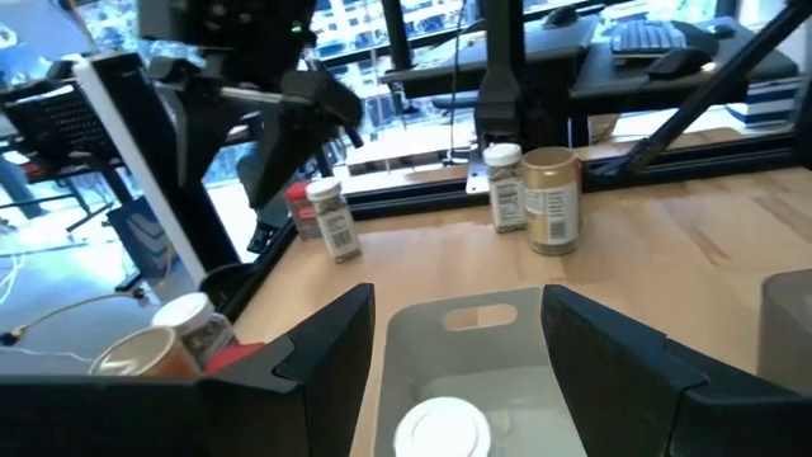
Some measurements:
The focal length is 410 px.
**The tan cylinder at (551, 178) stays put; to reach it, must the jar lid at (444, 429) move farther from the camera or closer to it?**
farther

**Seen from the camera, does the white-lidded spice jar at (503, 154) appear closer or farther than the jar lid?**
farther

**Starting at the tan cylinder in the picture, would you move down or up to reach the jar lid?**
down

